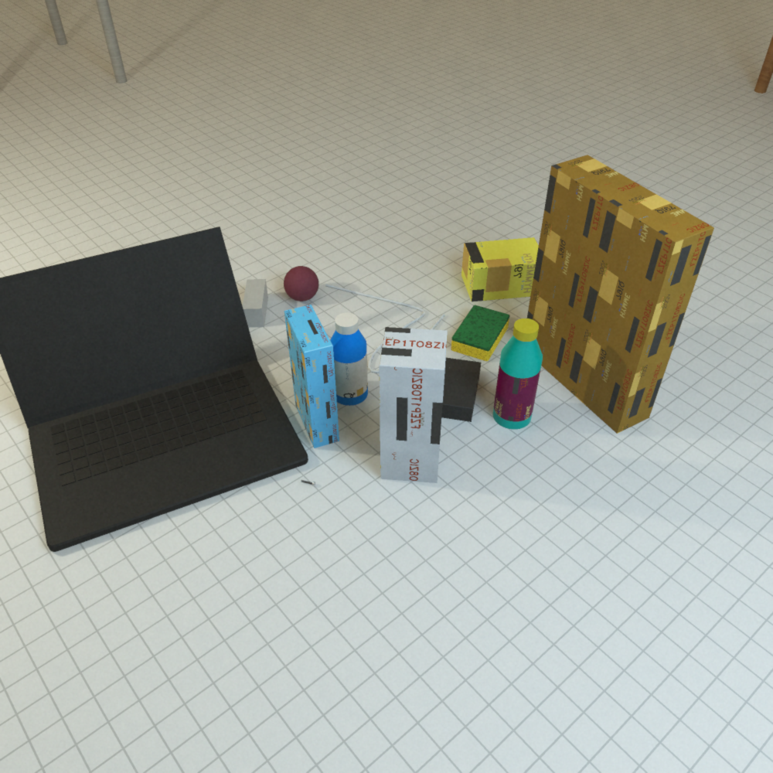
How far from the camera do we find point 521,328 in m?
0.893

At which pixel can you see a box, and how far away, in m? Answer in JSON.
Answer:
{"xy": [312, 375], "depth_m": 0.876}

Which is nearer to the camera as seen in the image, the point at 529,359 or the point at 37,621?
the point at 37,621

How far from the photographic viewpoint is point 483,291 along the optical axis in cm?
118.3

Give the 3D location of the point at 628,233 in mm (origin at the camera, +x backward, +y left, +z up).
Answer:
(-833, -274, 173)

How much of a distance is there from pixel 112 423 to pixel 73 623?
11.27 inches

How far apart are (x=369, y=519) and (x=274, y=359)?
327 mm

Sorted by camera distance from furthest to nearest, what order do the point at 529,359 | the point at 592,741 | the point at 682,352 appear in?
the point at 682,352 > the point at 529,359 > the point at 592,741

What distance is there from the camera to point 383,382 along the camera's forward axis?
80.9cm

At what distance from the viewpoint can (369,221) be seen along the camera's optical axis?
138.1cm

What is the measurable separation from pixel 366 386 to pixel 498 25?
165.6cm

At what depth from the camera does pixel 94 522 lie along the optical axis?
0.860m

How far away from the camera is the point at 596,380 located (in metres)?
0.976

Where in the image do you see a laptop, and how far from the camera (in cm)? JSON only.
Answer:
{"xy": [139, 385], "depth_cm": 101.7}

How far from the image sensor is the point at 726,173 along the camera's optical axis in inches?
59.72

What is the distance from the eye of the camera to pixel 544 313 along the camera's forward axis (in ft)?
3.365

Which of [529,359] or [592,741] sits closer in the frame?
[592,741]

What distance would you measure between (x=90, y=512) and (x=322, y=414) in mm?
299

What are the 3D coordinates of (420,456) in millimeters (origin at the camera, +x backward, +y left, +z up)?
(-886, -41, -84)
